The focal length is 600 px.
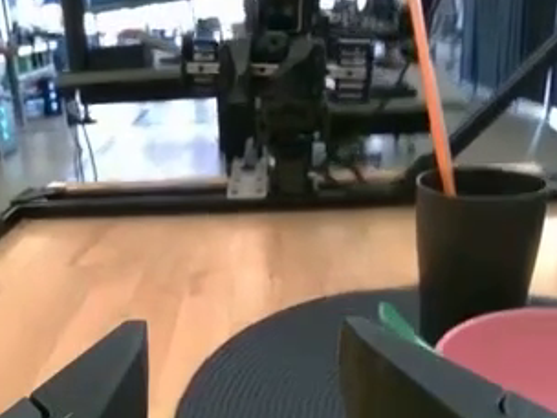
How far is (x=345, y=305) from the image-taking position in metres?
0.522

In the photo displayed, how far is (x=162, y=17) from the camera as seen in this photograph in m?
1.420

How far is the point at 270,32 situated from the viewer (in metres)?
0.584

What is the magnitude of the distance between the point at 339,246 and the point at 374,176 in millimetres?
205

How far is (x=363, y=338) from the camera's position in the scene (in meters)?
0.098

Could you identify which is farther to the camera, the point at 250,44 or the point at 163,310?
the point at 250,44

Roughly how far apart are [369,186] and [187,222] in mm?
236

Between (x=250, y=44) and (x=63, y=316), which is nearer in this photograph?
(x=63, y=316)

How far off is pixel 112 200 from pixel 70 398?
738mm

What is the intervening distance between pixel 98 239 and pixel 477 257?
0.460m

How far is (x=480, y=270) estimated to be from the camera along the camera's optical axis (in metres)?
0.377

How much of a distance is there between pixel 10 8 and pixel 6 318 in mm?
5435

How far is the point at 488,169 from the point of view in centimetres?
43.0

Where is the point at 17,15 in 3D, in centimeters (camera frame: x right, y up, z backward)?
(-239.6, 178.5, -521.3)

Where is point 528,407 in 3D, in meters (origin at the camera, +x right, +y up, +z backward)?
(0.029, -0.024, -0.075)

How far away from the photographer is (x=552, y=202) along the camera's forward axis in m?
0.773

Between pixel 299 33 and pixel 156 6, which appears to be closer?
pixel 299 33

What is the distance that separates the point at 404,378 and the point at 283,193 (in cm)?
69.5

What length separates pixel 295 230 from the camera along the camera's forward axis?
0.704 metres

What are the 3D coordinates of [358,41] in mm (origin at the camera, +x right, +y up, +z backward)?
(71, 155, -576)

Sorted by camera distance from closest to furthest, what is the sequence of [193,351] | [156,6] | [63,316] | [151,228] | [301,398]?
[301,398]
[193,351]
[63,316]
[151,228]
[156,6]

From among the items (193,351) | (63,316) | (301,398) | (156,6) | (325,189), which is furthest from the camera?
(156,6)

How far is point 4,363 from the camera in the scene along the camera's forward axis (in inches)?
17.01
